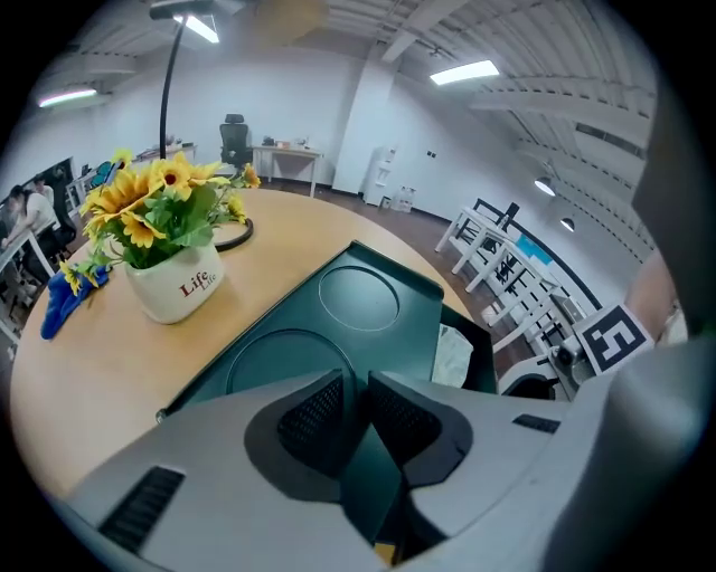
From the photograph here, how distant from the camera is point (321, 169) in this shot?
10.200ft

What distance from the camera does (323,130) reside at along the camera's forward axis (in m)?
2.590

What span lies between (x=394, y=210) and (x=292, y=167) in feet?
7.675

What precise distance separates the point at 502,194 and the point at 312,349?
5.829 metres

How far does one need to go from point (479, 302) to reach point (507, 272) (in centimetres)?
91.2

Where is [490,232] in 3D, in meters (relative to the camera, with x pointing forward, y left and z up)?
(1.637, -1.534, 0.597)

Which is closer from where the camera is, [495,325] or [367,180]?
[495,325]

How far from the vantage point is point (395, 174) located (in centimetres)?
332.8

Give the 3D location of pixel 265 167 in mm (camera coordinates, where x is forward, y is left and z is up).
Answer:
(2766, 1889, 2378)

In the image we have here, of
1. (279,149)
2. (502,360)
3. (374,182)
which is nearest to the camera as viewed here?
(502,360)

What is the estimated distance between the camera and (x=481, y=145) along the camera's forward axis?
9.214 feet

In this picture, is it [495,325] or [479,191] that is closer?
[495,325]

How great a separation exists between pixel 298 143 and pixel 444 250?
3432 millimetres

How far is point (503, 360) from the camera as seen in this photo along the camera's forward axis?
1303mm

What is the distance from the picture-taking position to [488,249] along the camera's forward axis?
2352mm

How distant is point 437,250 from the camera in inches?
96.92

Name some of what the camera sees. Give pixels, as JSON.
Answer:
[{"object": "lid", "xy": [359, 296]}]

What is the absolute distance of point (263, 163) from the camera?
2.708m
